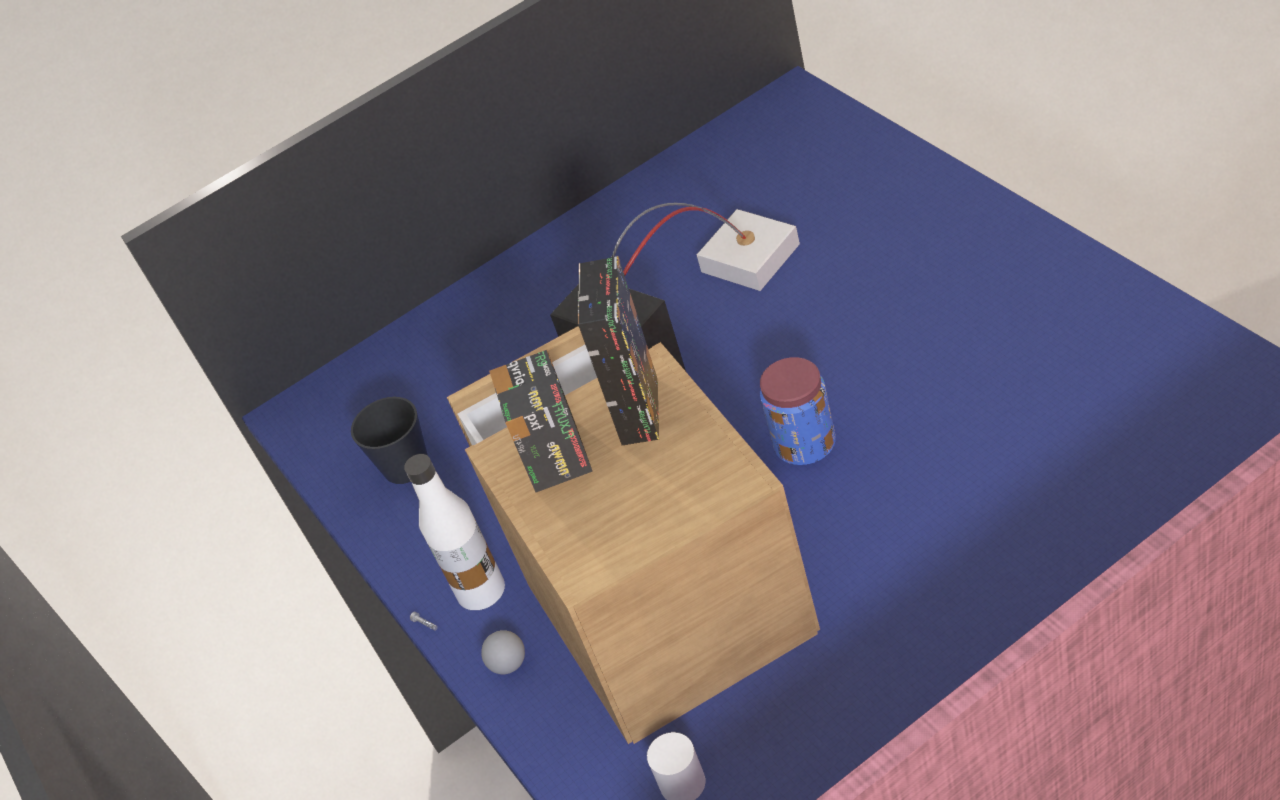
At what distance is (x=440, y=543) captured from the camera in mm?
1788

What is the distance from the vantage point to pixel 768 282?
2148mm

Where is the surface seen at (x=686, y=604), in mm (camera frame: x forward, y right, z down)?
(1606, 47, 206)

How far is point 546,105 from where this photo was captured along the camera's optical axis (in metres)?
2.231

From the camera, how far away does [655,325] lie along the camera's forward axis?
1.939m

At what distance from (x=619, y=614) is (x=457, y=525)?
0.955 ft

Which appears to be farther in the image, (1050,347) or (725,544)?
(1050,347)

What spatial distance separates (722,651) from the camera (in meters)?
1.681

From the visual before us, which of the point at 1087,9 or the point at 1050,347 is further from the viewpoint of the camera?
the point at 1087,9

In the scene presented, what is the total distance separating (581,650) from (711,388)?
1.659 feet

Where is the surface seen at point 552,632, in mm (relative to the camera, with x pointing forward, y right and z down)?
(1830, -100, 267)

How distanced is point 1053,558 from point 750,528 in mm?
380

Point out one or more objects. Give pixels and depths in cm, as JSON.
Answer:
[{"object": "box", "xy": [618, 350], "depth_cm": 155.9}, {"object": "ball", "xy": [503, 652], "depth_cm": 177.2}]

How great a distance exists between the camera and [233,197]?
6.639ft

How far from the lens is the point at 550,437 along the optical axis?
1.595 meters

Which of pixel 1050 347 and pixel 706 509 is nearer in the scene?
pixel 706 509

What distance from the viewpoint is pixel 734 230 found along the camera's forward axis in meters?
2.130

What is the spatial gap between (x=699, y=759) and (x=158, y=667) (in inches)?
69.59
